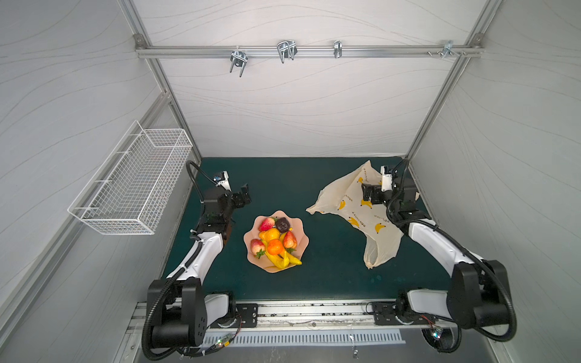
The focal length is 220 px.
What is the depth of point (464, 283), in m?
0.431
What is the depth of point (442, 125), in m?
1.011
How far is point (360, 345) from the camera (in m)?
0.706
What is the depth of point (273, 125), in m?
1.114
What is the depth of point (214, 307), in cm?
57.4
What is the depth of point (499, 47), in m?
0.730
